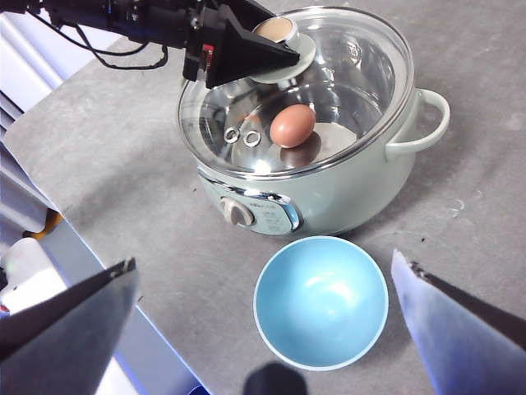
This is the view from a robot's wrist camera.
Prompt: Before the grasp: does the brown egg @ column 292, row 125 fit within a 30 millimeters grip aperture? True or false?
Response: False

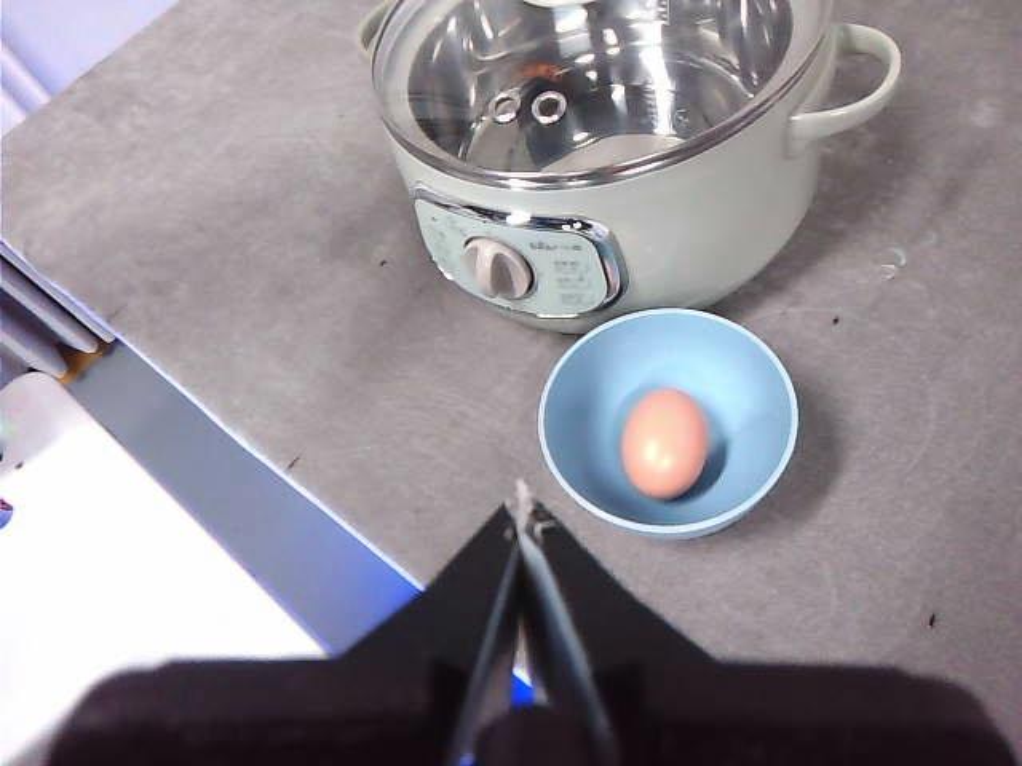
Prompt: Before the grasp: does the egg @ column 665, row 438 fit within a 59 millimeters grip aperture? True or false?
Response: True

